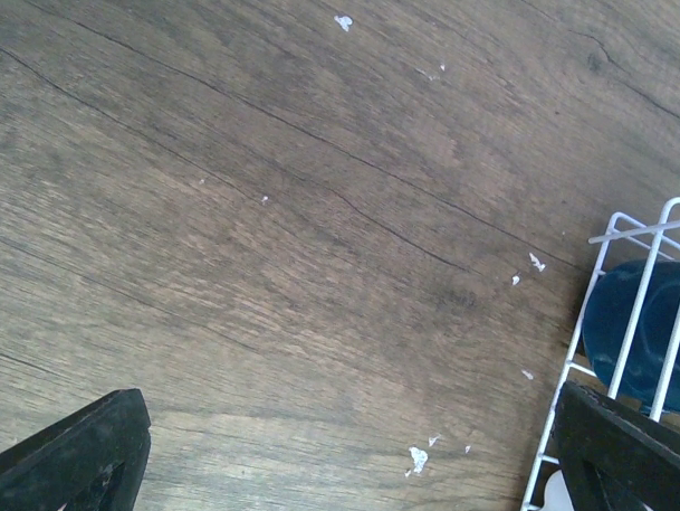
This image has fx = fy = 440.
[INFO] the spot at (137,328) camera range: 207 millimetres
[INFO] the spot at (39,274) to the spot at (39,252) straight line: 10 millimetres
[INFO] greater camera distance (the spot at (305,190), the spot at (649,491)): the spot at (305,190)
